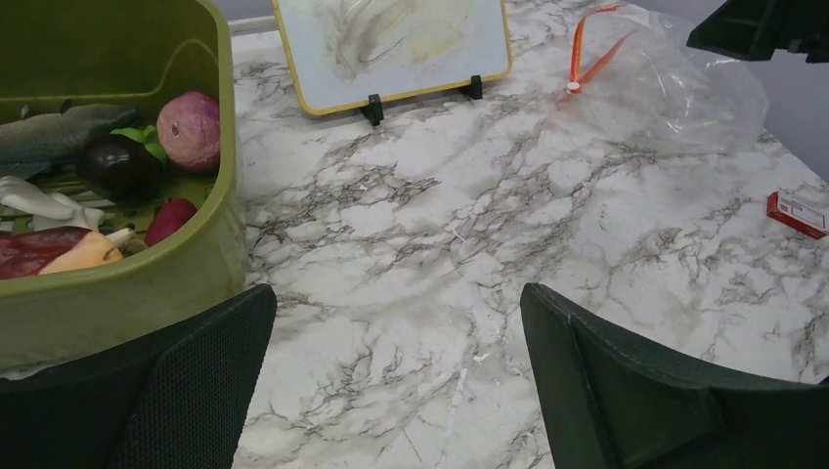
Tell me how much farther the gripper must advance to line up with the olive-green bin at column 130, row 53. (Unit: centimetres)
29.5 cm along the approach axis.
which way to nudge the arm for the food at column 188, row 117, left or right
The answer is left.
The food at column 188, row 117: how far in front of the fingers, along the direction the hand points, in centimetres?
The food at column 188, row 117 is 24.9 cm ahead.
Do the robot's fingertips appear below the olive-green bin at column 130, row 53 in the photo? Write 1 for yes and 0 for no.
1.
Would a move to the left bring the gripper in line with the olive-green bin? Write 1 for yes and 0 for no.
1
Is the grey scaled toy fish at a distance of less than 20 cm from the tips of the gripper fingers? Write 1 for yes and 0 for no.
0
